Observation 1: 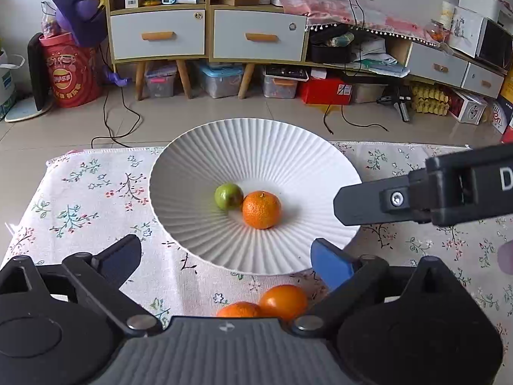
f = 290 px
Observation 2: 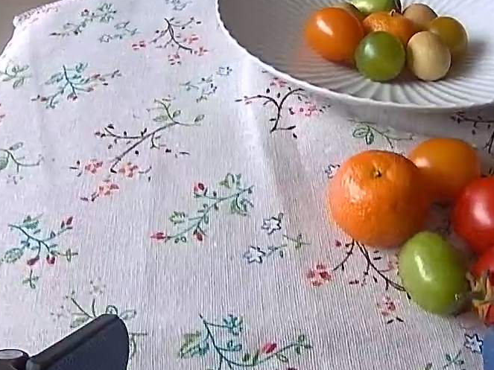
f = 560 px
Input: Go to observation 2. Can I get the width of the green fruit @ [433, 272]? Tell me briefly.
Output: About 25 millimeters.
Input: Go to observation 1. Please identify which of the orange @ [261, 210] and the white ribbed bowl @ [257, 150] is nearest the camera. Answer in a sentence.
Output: The orange is closest.
